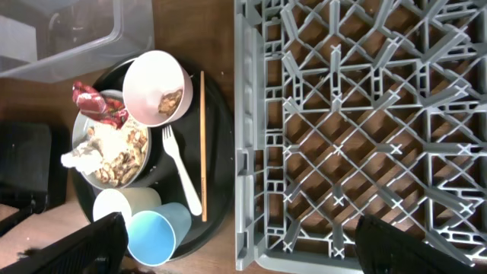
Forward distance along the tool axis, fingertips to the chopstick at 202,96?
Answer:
~30.7 centimeters
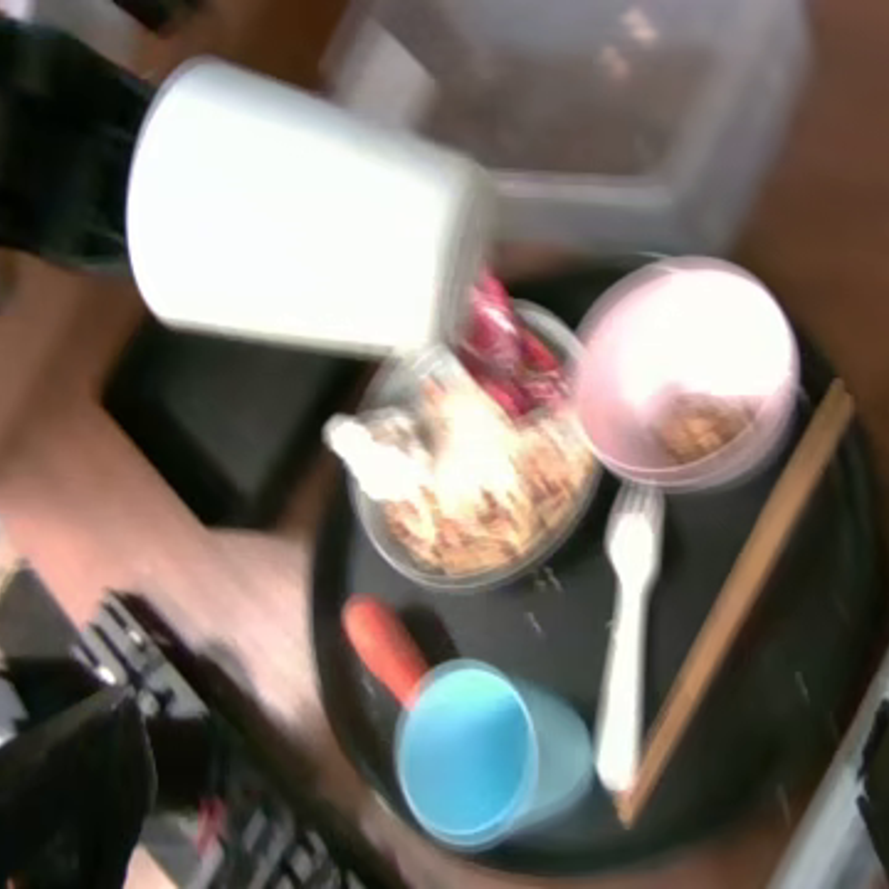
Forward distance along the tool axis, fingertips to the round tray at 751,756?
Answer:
~21.5 centimeters
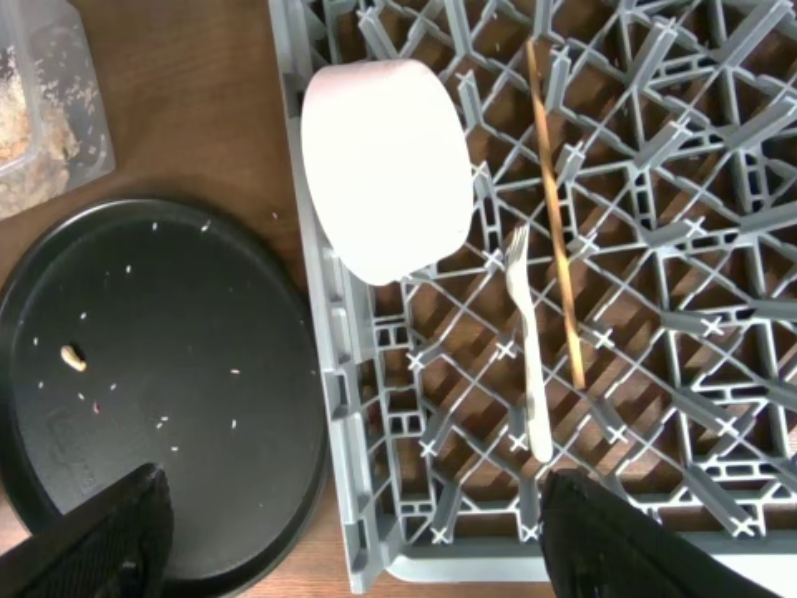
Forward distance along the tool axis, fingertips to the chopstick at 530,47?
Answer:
~34.2 centimeters
